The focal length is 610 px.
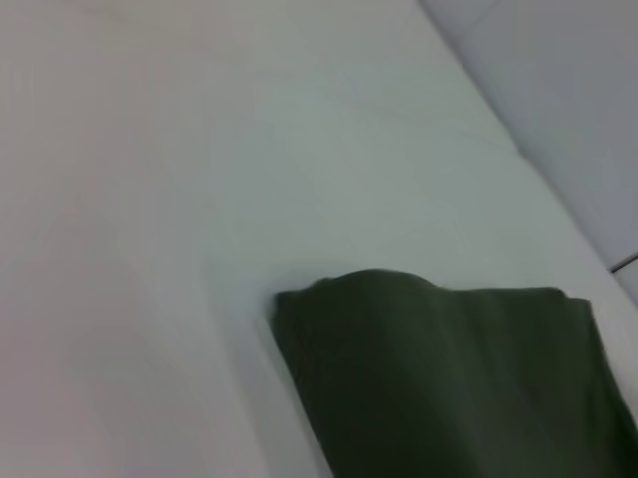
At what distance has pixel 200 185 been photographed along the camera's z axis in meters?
0.30

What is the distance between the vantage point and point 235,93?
0.38m

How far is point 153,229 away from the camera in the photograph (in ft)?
0.85

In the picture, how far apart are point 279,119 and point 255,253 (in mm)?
131

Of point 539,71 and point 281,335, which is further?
point 539,71

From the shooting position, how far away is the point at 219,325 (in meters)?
0.25

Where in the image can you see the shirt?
(450, 389)

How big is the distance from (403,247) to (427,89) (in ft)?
1.06

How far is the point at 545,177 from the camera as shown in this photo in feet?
2.56

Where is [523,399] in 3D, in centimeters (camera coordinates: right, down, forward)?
(12.5, 9.3, 36.2)

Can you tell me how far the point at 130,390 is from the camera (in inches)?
8.12

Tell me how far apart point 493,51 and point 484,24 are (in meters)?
0.04

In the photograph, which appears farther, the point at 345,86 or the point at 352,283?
the point at 345,86

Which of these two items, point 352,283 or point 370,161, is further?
point 370,161

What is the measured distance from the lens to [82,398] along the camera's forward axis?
0.19 meters

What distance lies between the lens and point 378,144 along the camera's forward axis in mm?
483

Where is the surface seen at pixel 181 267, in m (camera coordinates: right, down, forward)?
(-0.055, 0.011, 0.257)

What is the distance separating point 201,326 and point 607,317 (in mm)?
505
